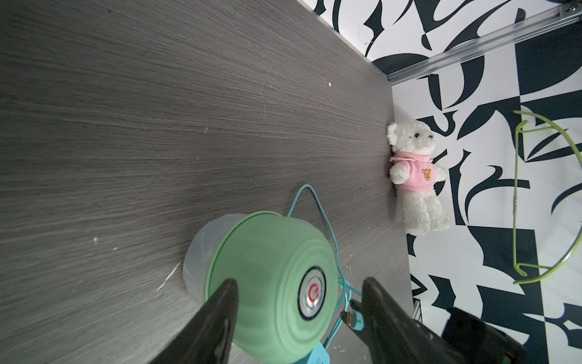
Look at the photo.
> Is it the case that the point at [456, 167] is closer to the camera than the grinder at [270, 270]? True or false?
false
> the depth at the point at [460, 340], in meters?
Looks like 0.153 meters.
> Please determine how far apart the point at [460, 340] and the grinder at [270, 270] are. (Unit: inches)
The distance is about 6.2 inches.
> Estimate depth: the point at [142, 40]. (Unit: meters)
Roughly 0.166 meters.
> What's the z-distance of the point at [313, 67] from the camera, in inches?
About 13.8 inches from the camera.
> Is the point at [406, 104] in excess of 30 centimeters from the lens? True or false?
true
